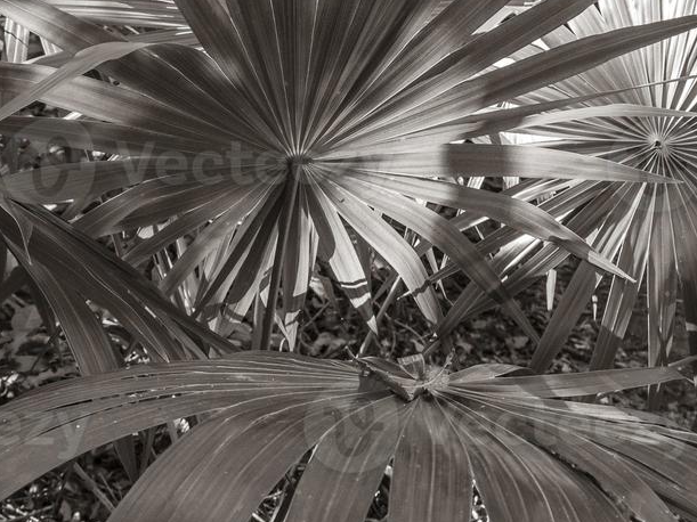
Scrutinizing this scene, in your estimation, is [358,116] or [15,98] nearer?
[15,98]

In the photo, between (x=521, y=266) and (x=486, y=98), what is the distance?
19.3 inches

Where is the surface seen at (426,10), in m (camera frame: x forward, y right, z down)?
(1.20, 0.11, -0.34)

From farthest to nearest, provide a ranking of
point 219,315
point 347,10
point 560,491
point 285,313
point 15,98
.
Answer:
1. point 219,315
2. point 285,313
3. point 347,10
4. point 15,98
5. point 560,491

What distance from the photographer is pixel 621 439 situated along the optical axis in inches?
32.7

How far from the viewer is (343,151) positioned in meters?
1.28

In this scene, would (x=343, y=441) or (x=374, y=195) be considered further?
(x=374, y=195)

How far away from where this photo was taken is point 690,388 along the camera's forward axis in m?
3.43

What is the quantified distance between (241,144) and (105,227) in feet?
0.68

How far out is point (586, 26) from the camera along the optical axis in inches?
66.5

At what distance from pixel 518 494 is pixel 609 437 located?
14 centimetres

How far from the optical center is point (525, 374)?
1136 mm

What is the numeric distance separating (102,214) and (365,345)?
0.52 m

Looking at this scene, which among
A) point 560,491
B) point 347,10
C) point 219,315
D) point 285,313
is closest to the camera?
point 560,491

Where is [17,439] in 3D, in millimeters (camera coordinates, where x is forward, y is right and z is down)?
(753, -256, 138)

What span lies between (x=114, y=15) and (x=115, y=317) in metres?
0.47

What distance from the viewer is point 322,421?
32.8 inches

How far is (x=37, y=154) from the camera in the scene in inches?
111

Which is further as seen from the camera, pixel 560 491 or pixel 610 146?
pixel 610 146

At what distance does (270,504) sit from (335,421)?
1.73 m

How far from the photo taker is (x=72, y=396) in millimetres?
832

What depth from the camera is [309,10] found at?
4.03 feet

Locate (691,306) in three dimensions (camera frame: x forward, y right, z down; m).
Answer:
(1.42, 0.55, 0.07)
